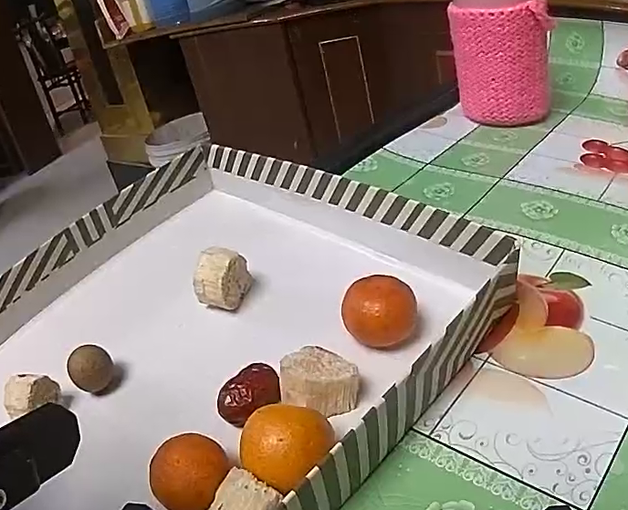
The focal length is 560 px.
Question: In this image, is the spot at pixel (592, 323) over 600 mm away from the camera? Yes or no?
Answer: no

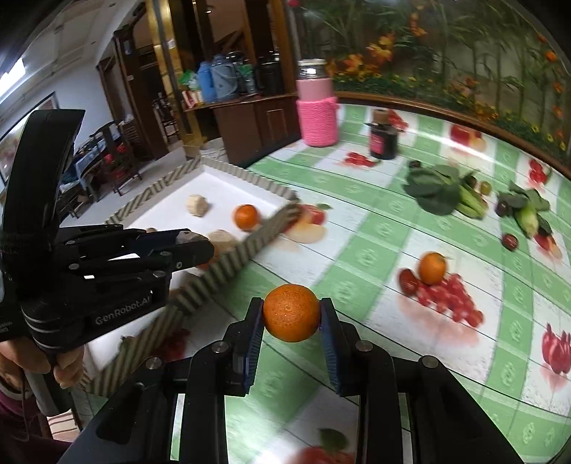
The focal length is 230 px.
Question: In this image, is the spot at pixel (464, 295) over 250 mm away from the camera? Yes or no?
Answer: no

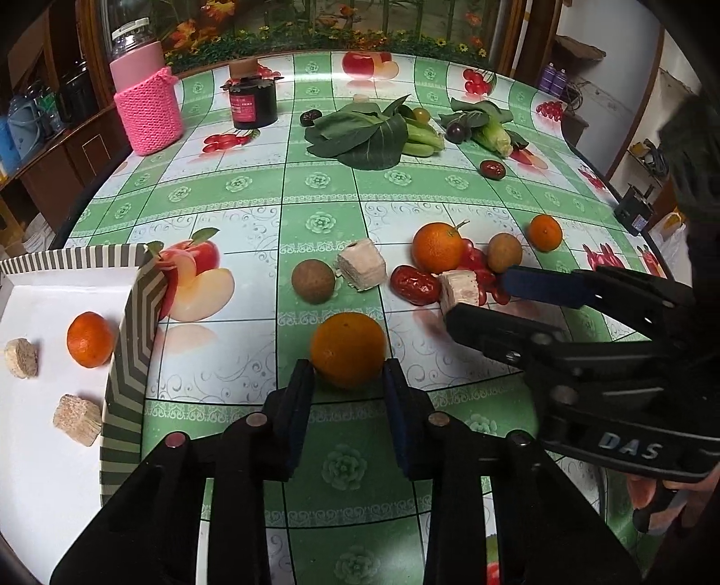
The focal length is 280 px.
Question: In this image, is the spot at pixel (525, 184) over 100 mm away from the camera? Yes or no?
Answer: yes

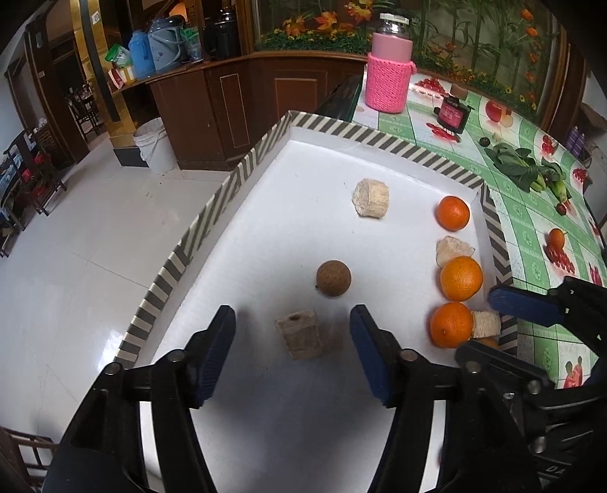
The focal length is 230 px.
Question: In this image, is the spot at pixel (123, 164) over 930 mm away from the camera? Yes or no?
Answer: yes

